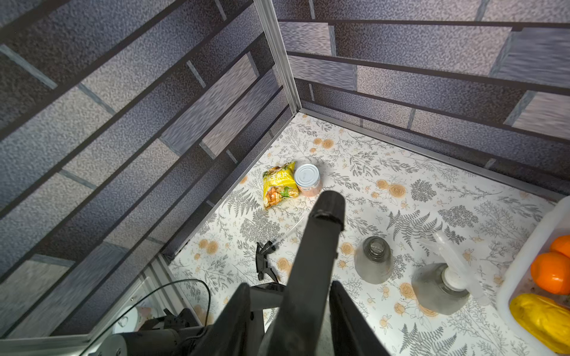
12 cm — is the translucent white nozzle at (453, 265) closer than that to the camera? No.
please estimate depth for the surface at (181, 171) ~61 cm.
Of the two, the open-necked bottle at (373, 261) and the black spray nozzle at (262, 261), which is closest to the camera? The open-necked bottle.
